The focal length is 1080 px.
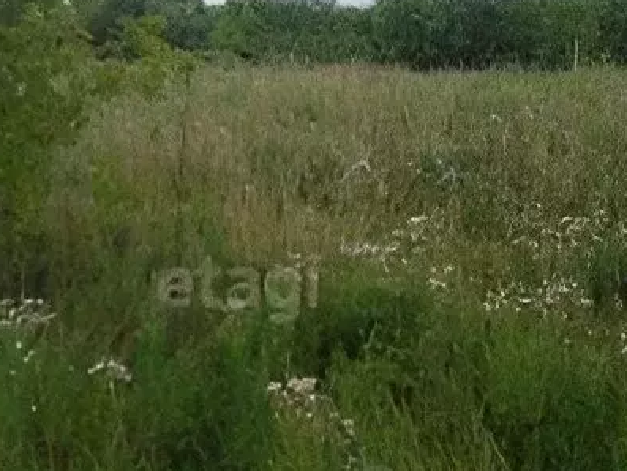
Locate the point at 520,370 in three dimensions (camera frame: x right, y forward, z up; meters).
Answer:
(0.65, 3.44, -0.43)

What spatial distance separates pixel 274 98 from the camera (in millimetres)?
10039

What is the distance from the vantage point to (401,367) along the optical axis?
3924 millimetres

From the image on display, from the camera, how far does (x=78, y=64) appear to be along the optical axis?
4919 millimetres

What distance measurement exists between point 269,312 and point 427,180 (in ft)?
11.2

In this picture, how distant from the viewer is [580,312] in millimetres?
4925

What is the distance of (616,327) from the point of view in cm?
482

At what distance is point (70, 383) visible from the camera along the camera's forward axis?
10.9ft

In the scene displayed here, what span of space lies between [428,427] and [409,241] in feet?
8.99

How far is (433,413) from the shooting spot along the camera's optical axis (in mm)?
3397

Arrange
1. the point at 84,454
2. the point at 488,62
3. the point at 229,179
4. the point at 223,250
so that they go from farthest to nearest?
1. the point at 488,62
2. the point at 229,179
3. the point at 223,250
4. the point at 84,454

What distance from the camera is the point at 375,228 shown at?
254 inches

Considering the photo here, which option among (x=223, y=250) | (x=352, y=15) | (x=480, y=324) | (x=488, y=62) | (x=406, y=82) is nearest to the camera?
(x=480, y=324)

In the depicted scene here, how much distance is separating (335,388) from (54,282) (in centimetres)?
162

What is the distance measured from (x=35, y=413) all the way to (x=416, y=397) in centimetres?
124

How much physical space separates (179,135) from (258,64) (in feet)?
27.1

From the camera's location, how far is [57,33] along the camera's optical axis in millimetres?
4803

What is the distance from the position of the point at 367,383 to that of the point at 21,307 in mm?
1429

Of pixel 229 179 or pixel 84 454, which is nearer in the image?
pixel 84 454

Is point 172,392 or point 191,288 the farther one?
point 191,288

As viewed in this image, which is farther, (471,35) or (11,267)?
(471,35)

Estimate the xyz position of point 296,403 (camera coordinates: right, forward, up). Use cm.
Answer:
(-6, 353, -55)

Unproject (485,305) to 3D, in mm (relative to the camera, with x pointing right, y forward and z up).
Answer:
(728, 4641, -299)
